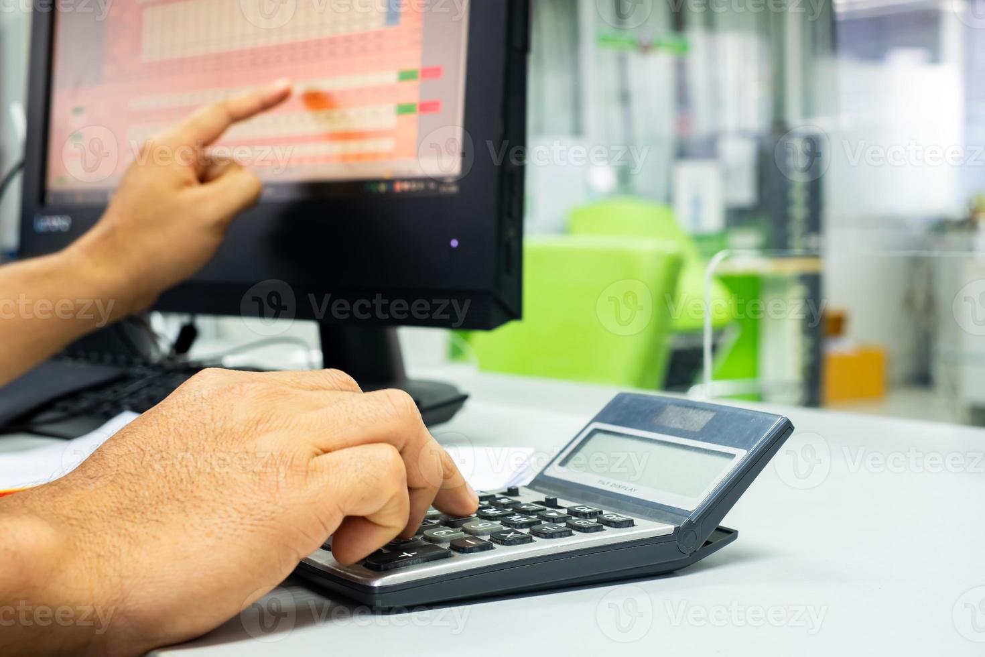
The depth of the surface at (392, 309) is 3.8 feet.
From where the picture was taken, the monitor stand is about 4.1 feet away.
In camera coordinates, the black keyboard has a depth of 4.0 feet.
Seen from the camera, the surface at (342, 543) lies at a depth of 2.7 feet.
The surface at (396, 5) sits 3.9 feet from the camera.
